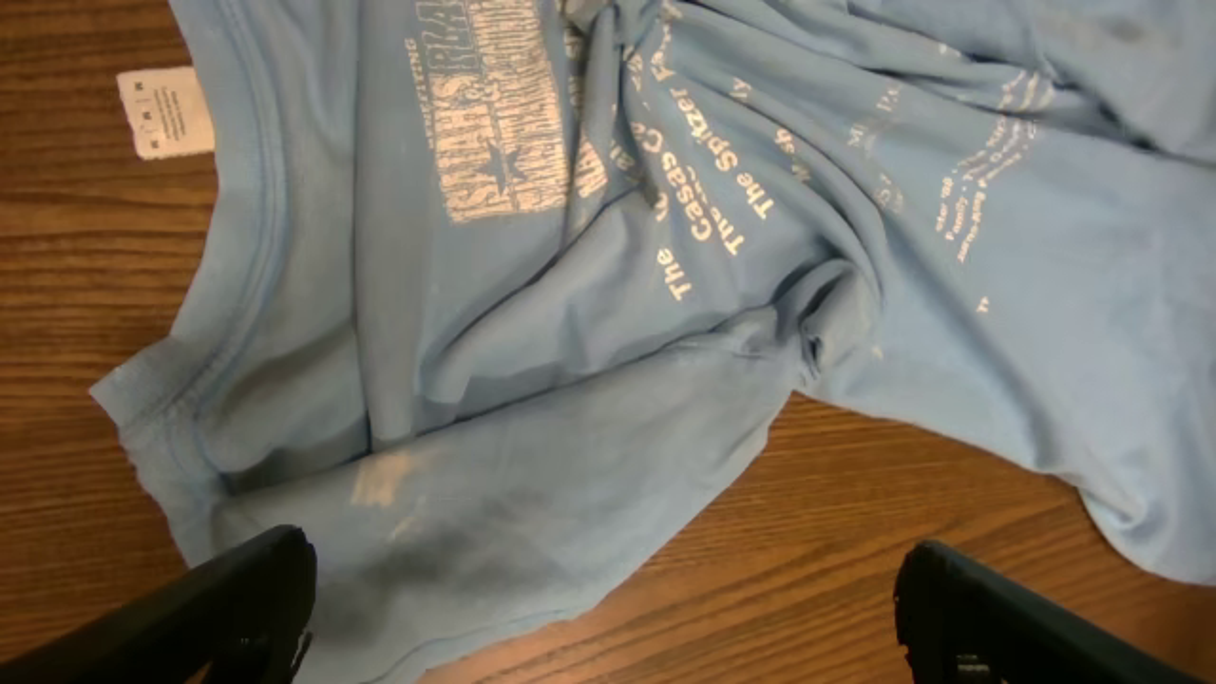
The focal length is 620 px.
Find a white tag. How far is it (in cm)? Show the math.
Location: (162, 92)
Opposite edges: (160, 69), (172, 154)
Apparent span = √((172 − 160)² + (154 − 69)²) = 86 px
True span ≈ 2.6 cm
Distance = focal length × true span ÷ apparent span = 620 × 2.6 ÷ 86 = 18.7 cm
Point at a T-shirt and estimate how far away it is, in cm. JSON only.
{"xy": [601, 219], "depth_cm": 23.8}
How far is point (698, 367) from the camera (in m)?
0.255
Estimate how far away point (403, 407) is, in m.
0.227
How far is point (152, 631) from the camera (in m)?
0.063
